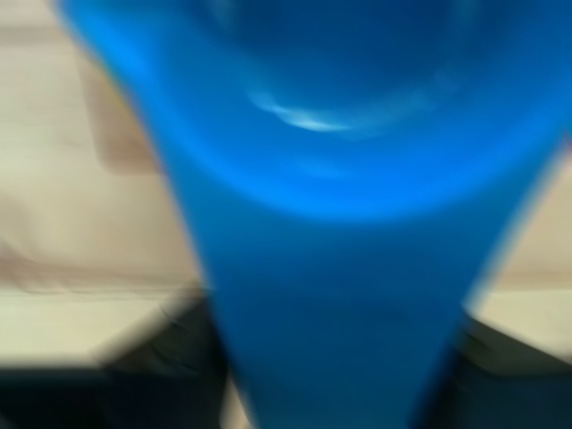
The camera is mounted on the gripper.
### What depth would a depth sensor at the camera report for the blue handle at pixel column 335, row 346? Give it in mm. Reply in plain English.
The blue handle at pixel column 335, row 346 lies at roughly 67 mm from the camera.

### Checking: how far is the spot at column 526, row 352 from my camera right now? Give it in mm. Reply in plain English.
Looking through the camera, the spot at column 526, row 352 is about 65 mm away.

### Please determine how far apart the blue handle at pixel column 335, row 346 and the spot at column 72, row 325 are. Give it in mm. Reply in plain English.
The spot at column 72, row 325 lies at a distance from the blue handle at pixel column 335, row 346 of about 130 mm.

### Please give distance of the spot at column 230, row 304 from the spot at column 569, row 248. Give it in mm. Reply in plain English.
The distance from the spot at column 230, row 304 to the spot at column 569, row 248 is 147 mm.

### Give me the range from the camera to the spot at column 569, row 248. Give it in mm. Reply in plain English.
The camera sees the spot at column 569, row 248 at a depth of 152 mm.

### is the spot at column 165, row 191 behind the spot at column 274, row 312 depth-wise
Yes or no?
yes

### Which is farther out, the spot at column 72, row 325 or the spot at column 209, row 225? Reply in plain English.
Of the spot at column 72, row 325 and the spot at column 209, row 225, the camera is farther from the spot at column 72, row 325.

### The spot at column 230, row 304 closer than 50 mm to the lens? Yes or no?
no

